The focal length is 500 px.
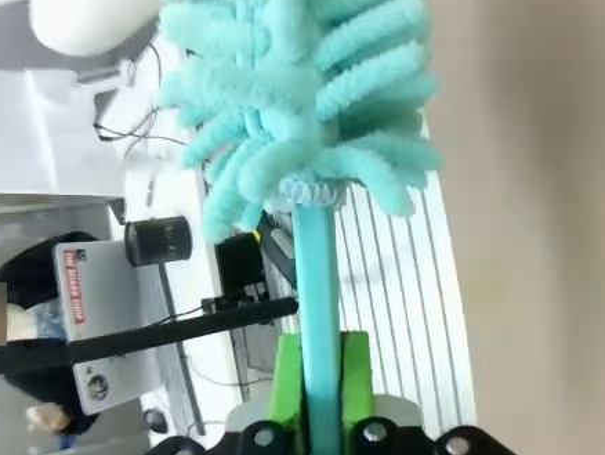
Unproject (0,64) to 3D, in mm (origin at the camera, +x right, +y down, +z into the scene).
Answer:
(-2072, -1107, 2866)

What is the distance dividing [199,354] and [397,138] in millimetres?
817

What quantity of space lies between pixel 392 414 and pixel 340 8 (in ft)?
0.300

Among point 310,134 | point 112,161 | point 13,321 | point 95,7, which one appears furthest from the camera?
point 13,321

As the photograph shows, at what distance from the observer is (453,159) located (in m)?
0.355

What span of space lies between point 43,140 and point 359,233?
56.8cm

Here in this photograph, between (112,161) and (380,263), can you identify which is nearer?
(380,263)

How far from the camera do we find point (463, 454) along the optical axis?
8.9 centimetres

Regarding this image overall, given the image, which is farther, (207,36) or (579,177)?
(579,177)

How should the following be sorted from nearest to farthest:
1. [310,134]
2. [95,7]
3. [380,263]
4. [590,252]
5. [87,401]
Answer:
[310,134] → [590,252] → [95,7] → [380,263] → [87,401]

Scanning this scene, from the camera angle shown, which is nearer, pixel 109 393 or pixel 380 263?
pixel 380 263

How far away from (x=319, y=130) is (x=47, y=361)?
1.419ft

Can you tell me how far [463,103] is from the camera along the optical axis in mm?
342

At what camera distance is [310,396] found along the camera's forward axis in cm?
11.8

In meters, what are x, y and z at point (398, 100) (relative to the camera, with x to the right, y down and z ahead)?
(0.021, -0.028, 0.107)

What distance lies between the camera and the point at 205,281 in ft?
2.678

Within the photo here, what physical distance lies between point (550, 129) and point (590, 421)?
0.636 ft

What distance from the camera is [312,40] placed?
100 mm

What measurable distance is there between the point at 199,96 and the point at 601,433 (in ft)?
1.043

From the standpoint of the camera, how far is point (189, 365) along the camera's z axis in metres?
0.898

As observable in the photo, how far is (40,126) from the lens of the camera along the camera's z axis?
2.694ft

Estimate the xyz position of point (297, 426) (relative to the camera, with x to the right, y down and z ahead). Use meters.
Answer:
(-0.001, 0.045, 0.108)

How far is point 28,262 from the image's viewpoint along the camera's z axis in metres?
1.555
